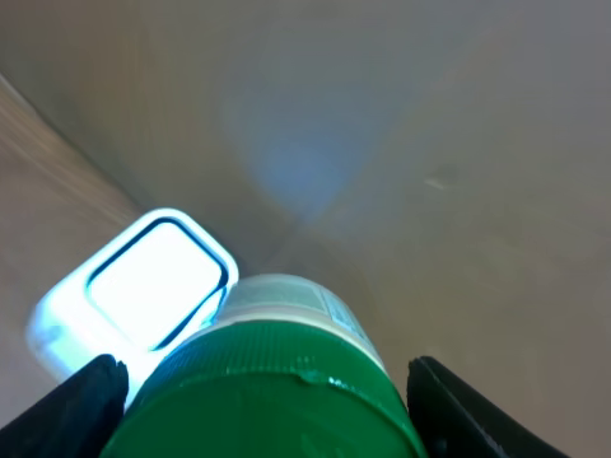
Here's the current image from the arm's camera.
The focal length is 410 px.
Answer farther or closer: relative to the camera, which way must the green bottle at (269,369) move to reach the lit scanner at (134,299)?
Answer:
farther
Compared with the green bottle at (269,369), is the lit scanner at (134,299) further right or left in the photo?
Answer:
left
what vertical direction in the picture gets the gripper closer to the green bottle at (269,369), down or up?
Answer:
up
